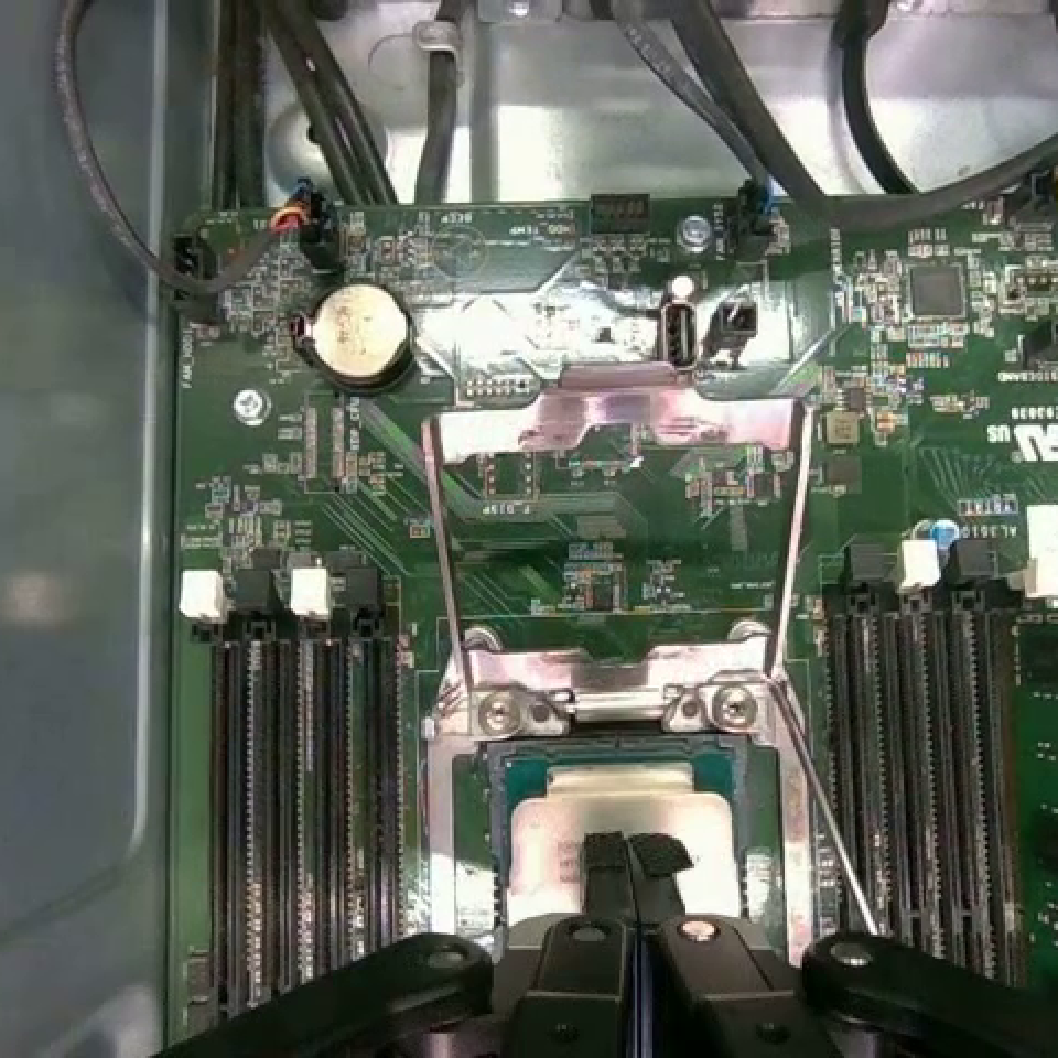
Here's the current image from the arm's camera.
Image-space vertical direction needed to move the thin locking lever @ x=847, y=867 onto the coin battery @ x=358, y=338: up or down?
up
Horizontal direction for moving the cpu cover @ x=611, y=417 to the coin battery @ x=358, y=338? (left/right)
left
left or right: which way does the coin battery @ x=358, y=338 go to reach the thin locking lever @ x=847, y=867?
right
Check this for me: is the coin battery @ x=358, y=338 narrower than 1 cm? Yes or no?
no
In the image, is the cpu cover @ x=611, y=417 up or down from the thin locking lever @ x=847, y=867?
up
